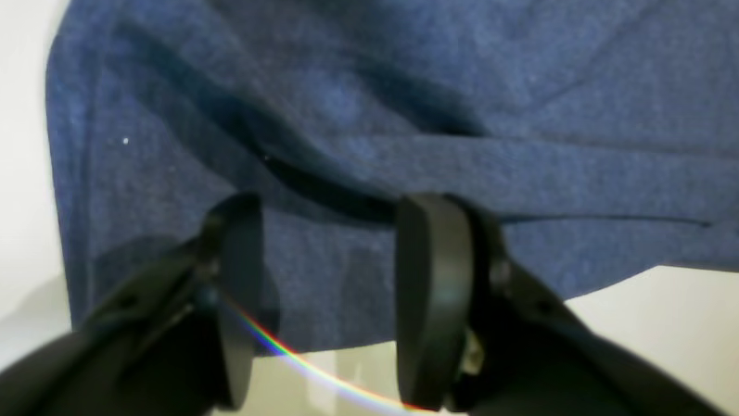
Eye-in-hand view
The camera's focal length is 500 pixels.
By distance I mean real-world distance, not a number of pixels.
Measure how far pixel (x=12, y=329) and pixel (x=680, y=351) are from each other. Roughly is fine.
322 millimetres
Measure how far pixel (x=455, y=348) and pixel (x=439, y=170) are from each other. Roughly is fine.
102 millimetres
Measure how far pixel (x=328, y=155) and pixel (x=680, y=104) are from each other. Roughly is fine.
221 millimetres
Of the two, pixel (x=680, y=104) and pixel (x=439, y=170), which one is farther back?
Pixel (x=680, y=104)
